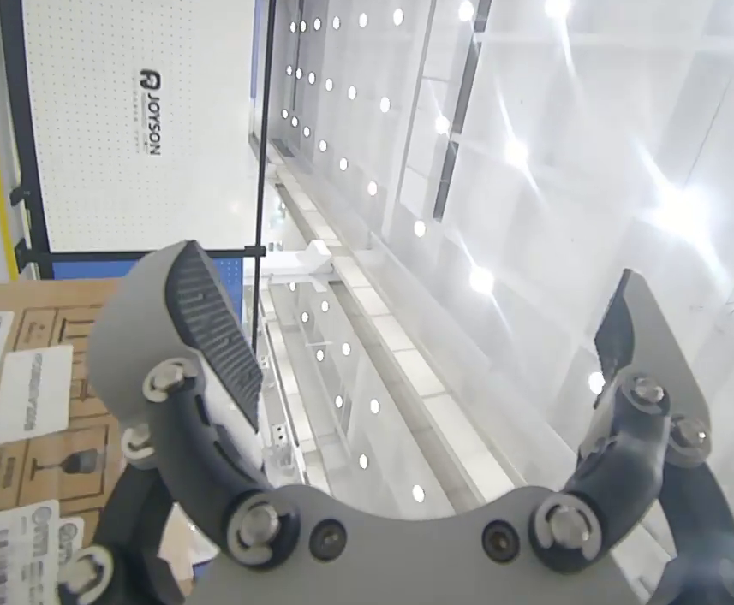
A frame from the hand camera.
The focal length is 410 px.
(1) What's the camera's distance to the spot at pixel (609, 2) (m)? Tell me briefly.
Solution: Roughly 3.24 metres from the viewpoint.
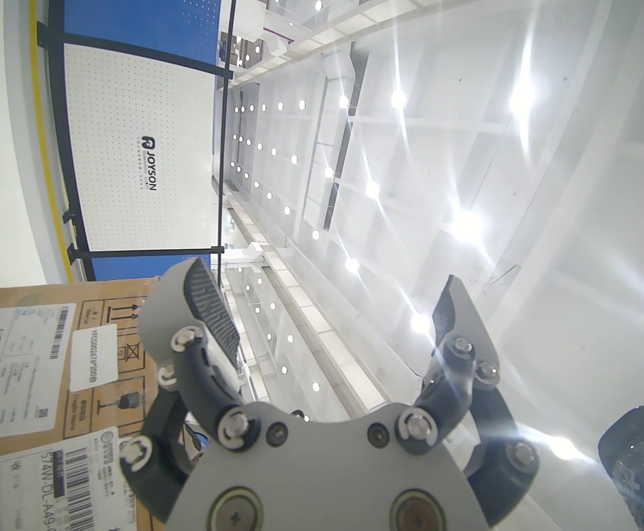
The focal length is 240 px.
(2) What's the camera's distance to the spot at pixel (183, 79) (m)? Tell me briefly.
Solution: Roughly 1.65 metres from the viewpoint.
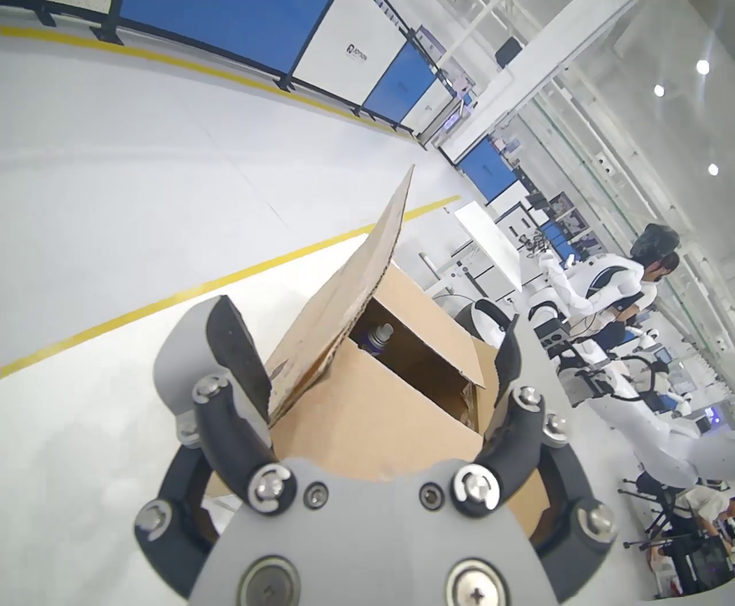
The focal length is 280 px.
(3) What's the camera's distance to the spot at pixel (125, 469) (m)? Tell me briefly.
Solution: Roughly 0.23 metres from the viewpoint.
